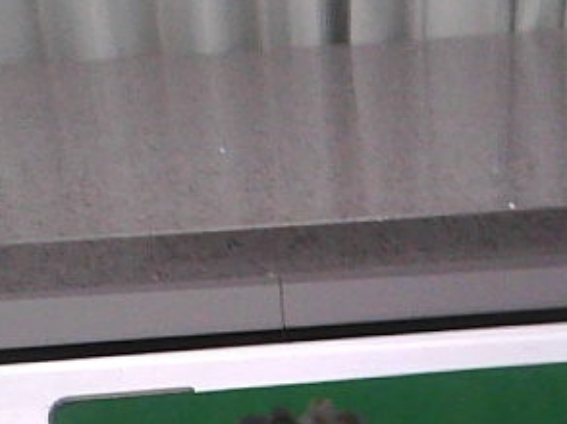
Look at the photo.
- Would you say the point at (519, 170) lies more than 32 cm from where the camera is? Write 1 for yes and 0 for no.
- 1
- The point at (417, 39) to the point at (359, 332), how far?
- 63.4 cm
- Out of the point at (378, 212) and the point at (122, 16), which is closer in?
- the point at (378, 212)
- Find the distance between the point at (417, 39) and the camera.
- 125.2 cm
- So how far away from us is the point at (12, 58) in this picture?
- 125.5 cm
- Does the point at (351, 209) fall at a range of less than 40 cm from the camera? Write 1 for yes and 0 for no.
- 0
